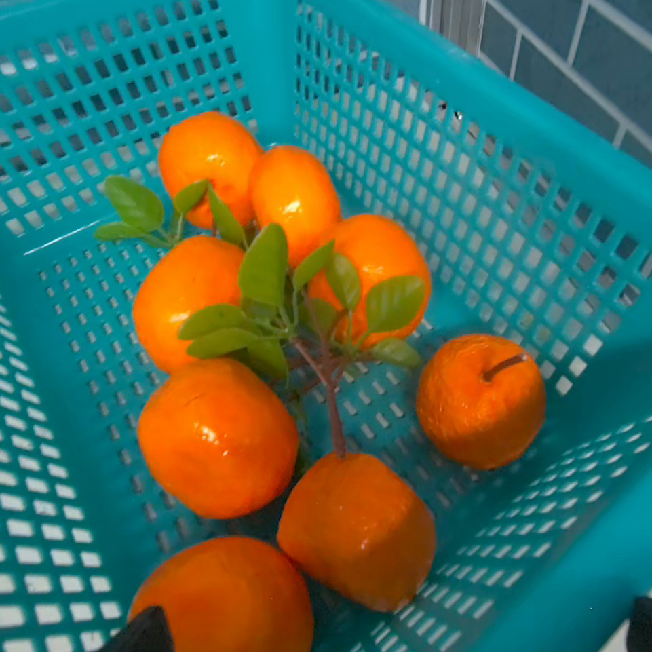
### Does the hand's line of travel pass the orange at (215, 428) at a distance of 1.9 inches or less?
No

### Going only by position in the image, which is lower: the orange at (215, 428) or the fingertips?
The fingertips

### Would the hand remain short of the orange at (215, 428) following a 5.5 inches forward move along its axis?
No

